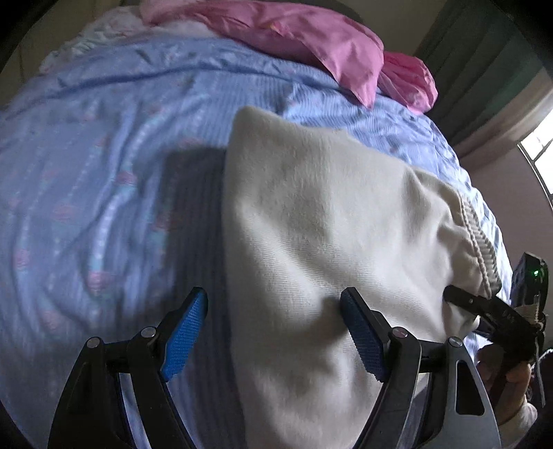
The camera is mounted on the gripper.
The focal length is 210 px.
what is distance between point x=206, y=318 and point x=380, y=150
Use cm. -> 33.2 centimeters
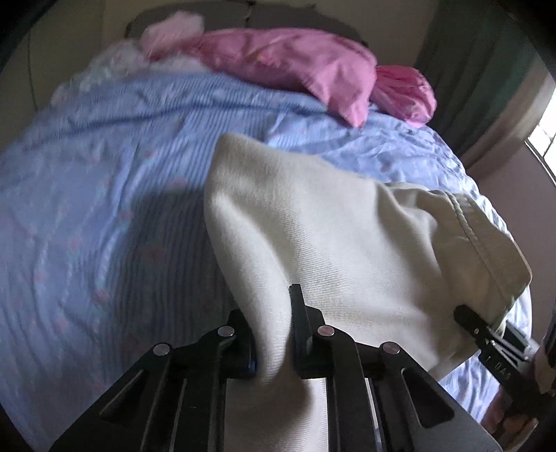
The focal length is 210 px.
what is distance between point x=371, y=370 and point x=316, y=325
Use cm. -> 3.2 centimeters
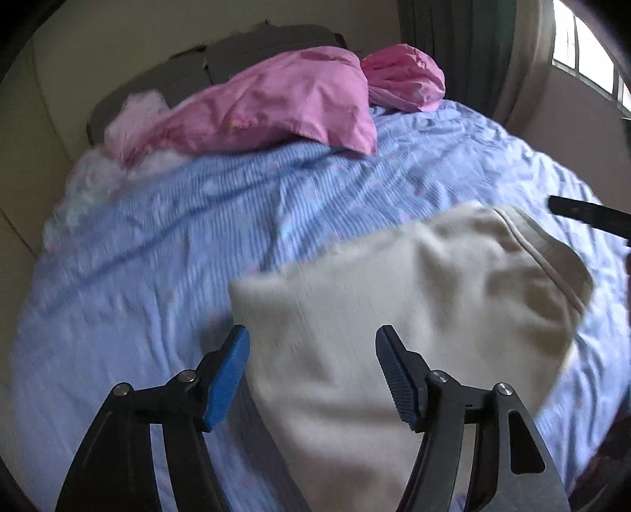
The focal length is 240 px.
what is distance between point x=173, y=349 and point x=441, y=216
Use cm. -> 32.0 centimeters
